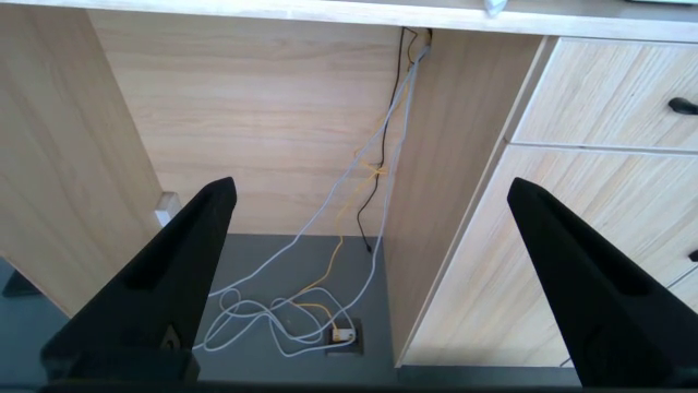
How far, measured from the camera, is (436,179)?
0.655m

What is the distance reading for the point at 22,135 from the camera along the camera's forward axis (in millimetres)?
602

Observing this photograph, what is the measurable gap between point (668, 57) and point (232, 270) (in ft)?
3.471

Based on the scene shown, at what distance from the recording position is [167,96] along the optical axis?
0.853m

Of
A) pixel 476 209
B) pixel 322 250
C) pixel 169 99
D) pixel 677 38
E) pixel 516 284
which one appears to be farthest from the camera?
pixel 322 250

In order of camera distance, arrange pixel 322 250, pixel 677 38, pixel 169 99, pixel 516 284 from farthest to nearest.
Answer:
pixel 322 250
pixel 169 99
pixel 516 284
pixel 677 38

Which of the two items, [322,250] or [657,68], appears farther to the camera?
[322,250]

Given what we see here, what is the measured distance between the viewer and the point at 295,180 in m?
1.035

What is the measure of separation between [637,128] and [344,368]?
2.703ft

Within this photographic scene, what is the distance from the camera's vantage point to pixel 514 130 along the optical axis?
0.399 m

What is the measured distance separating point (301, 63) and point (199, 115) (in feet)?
0.949

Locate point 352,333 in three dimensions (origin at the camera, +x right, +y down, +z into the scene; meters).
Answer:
(0.008, 0.343, 1.004)

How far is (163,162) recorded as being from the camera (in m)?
0.989

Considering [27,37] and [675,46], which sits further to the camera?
[27,37]

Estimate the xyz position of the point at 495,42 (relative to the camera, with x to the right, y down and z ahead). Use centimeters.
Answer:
(17.7, -20.1, 44.5)

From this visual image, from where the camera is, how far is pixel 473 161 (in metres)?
0.499

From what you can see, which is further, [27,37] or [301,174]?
[301,174]

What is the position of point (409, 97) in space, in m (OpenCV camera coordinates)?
(0.134, -0.247, 0.827)

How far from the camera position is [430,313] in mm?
701

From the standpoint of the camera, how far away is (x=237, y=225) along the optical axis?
1.166 m

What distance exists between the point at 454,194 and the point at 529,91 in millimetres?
221

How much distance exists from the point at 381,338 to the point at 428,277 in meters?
0.389
